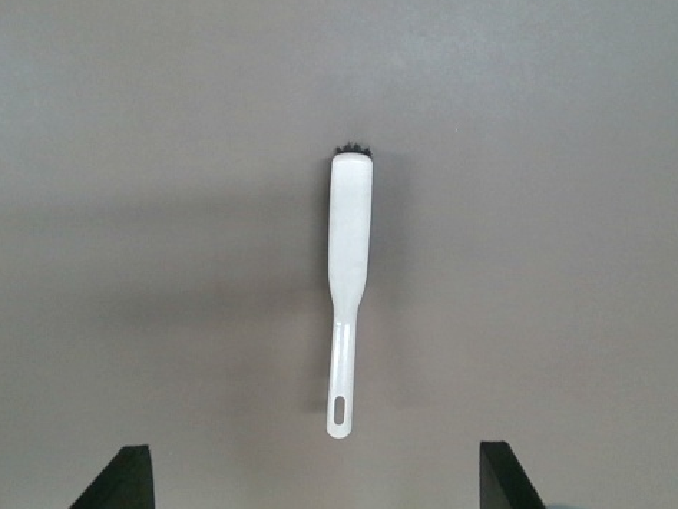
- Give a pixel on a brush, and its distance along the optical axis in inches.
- (346,270), 21.4 inches
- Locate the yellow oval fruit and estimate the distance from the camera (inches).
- I can't spot any yellow oval fruit.
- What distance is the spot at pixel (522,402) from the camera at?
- Depth: 24.4 inches.
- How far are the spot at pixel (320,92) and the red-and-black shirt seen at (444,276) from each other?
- I can't spot any red-and-black shirt.
